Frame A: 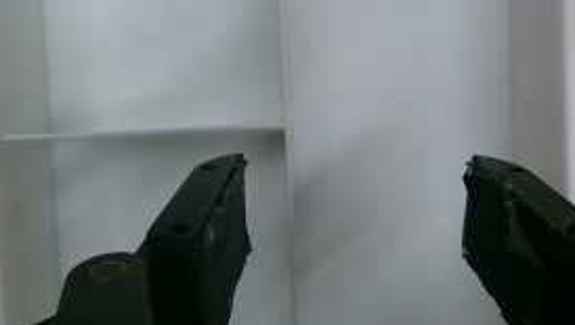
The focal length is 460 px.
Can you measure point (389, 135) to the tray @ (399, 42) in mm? 30 mm
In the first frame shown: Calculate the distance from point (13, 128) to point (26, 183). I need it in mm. 16 mm
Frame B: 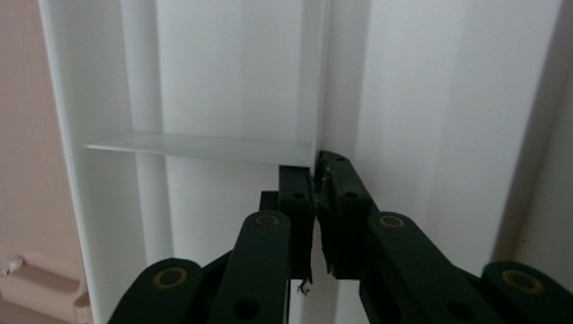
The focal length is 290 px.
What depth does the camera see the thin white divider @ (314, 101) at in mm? 136 mm
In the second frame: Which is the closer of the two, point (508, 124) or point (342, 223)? Point (342, 223)
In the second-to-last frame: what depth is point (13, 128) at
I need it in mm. 132 mm
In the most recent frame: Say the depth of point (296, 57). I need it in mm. 141 mm
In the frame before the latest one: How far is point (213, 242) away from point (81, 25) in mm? 103 mm
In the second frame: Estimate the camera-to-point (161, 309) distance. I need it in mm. 49 mm
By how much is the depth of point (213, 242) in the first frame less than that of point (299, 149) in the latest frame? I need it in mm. 58 mm
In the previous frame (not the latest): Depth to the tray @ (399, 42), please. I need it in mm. 147 mm
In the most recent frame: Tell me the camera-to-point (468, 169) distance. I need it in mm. 140 mm
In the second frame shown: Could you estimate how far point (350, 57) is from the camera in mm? 133 mm
